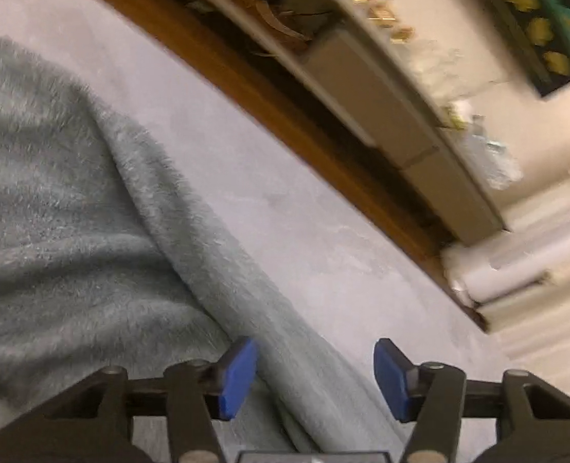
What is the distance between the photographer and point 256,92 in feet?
4.150

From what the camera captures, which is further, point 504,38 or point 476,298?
point 476,298

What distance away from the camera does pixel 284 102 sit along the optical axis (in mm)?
1372

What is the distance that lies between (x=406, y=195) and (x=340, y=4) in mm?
890

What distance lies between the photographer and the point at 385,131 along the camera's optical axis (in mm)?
1370

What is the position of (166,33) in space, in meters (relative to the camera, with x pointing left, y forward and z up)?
(0.378, 1.074, 0.623)

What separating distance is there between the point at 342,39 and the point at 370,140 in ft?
1.335

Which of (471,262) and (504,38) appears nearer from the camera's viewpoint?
(504,38)

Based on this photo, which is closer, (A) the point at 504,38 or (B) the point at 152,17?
(B) the point at 152,17

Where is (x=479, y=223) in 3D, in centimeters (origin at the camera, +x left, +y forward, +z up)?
(-87.1, 160.6, 5.0)

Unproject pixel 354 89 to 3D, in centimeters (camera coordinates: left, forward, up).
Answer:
(-23.2, 127.3, 49.4)

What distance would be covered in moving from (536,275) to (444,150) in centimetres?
88.9

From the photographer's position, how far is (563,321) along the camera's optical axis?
5.119ft

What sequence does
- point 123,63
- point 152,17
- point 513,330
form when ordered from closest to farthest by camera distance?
point 123,63 → point 152,17 → point 513,330

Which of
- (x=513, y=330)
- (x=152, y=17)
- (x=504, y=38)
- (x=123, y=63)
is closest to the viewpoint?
(x=123, y=63)

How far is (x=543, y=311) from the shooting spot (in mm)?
1655

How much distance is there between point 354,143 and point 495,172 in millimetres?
721

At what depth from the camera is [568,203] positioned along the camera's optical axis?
152.5cm

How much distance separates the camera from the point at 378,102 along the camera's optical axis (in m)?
1.294

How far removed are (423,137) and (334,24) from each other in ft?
1.726

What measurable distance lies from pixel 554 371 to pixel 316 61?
1743 mm

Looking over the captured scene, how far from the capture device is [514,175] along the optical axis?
167.1 cm

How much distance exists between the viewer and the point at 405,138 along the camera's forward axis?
4.516ft
